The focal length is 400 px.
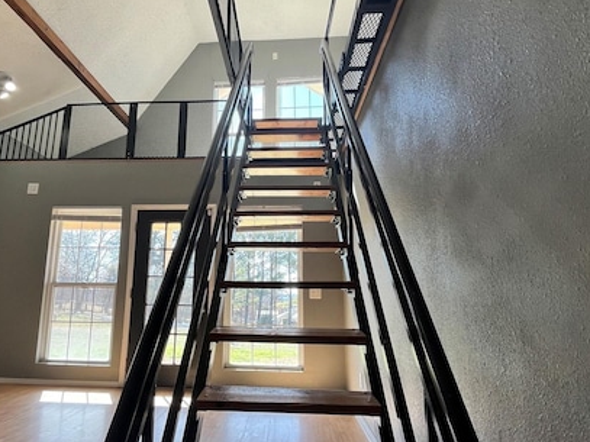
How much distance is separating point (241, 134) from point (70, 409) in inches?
117

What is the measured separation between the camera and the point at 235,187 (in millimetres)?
2719

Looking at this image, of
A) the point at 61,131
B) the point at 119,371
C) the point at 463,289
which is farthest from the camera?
the point at 61,131

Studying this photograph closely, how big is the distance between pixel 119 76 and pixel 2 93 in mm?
1647

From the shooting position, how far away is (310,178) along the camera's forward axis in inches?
205

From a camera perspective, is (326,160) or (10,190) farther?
(10,190)

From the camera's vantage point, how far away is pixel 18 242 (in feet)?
15.0

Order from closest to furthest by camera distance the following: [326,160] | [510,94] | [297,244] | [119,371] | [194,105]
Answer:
1. [510,94]
2. [297,244]
3. [326,160]
4. [119,371]
5. [194,105]

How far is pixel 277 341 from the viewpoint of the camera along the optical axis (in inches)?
65.3

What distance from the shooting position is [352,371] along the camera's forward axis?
4.12 meters

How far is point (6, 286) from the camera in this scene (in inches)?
175

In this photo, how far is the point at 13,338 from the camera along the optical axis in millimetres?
4316

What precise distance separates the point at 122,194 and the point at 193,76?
9.67 feet

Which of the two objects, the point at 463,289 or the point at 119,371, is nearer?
the point at 463,289

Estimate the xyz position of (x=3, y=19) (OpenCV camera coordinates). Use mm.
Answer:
(-2820, -1944, 3614)

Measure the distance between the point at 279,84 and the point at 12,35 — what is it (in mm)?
3913

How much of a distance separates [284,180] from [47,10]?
10.4 feet

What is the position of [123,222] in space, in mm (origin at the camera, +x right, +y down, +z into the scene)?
(-2091, 19, 4641)

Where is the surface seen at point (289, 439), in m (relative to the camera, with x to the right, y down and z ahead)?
(-0.06, 1.63, 2.94)

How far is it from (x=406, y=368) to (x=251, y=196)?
3.26 meters

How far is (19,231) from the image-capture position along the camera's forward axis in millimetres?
4593

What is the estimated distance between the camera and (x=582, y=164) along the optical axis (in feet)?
2.86

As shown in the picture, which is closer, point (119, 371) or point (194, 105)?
point (119, 371)
